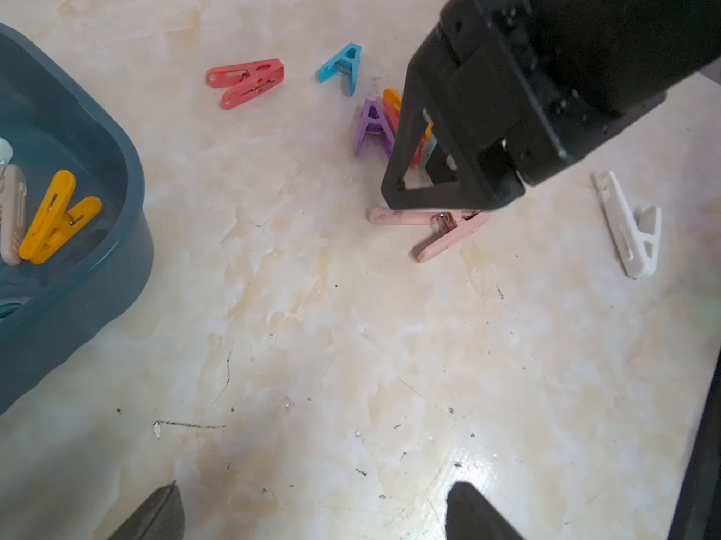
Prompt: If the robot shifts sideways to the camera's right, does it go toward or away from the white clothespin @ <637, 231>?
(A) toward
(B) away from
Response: (A)

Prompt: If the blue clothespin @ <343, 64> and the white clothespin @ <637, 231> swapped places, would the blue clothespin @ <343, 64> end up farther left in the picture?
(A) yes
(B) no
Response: (B)

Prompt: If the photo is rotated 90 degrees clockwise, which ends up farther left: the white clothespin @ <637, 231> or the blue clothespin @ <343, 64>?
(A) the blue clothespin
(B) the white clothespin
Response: (B)

